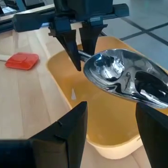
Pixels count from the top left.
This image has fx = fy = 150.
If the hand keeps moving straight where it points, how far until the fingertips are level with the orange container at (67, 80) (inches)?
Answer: 8.0in
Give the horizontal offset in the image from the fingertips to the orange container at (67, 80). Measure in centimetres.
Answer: Left: 7.7cm
